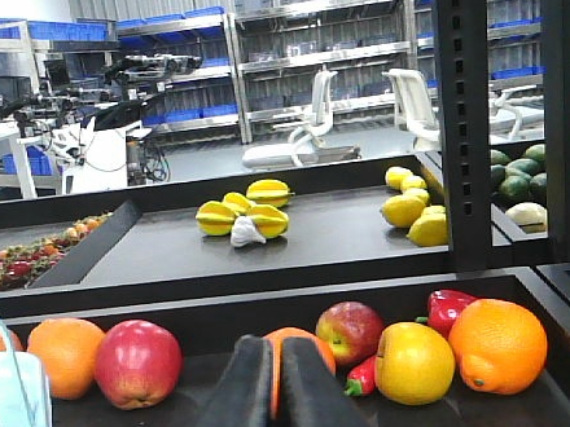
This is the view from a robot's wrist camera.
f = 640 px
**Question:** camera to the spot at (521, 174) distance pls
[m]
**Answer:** 1.30m

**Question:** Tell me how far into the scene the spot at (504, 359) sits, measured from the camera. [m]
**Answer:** 0.63m

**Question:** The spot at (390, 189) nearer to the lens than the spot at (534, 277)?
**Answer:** no

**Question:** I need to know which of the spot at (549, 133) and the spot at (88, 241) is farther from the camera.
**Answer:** the spot at (88, 241)

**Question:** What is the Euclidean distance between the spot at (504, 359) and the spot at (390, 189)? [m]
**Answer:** 0.92m

